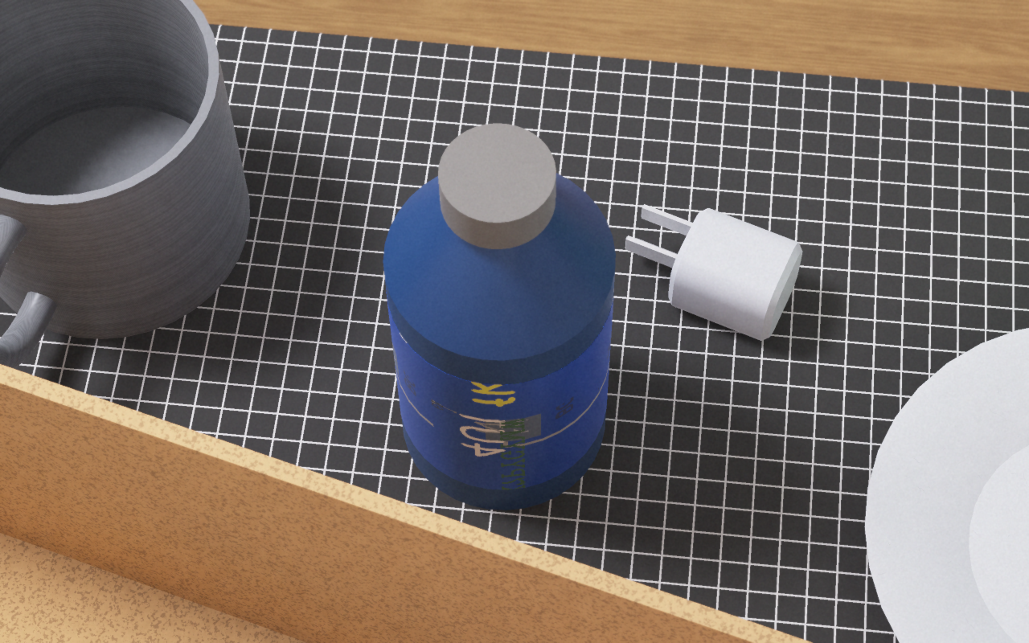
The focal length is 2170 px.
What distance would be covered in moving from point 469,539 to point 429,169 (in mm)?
220

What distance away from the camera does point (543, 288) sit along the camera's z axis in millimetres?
566

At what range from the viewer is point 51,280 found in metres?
0.657

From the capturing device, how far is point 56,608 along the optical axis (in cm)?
64.0

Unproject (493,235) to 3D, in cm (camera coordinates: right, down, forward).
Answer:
(-0.5, -2.2, 54.9)

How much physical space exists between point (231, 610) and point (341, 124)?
7.01 inches

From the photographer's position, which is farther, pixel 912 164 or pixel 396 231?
pixel 912 164

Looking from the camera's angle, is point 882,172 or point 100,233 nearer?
point 100,233

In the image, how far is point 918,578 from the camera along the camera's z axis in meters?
0.633

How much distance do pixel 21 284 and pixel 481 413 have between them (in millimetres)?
162

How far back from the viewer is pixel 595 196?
0.712m

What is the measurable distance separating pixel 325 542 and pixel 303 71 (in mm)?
230

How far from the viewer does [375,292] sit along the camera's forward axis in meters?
0.695

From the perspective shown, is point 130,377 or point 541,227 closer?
point 541,227

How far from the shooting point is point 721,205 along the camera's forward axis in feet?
2.328

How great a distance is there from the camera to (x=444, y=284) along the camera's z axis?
0.567 metres

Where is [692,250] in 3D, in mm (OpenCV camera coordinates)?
(55, -22, 668)
